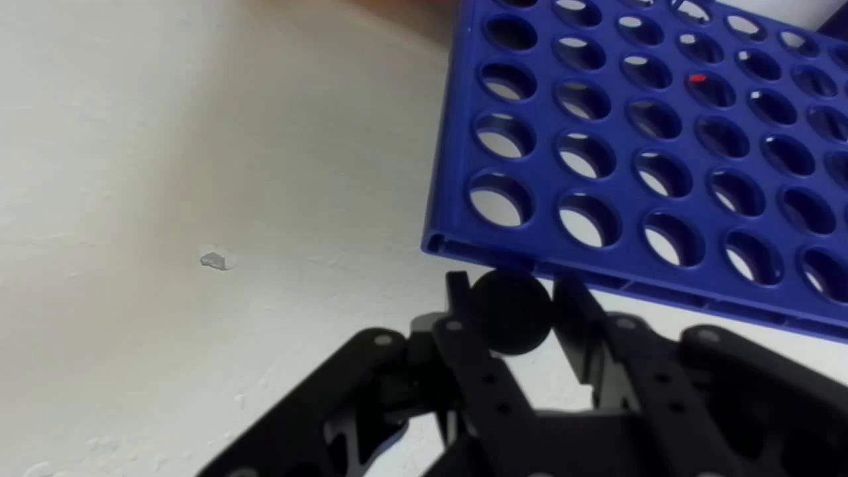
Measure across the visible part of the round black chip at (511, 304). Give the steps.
Physical span ≈ 2.8 cm
Endpoints: (511, 273), (511, 355)
Span in the image = 355 − 273 = 82 px
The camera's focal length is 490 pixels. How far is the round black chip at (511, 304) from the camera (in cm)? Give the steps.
Depth = focal length × physical span ÷ span in the image = 490 × 2.8 ÷ 82 = 16.7 cm
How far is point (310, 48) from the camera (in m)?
0.342
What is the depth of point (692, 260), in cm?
18.2
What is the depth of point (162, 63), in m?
0.291
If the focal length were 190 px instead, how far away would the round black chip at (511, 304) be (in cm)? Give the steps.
Depth = focal length × physical span ÷ span in the image = 190 × 2.8 ÷ 82 = 6.5 cm
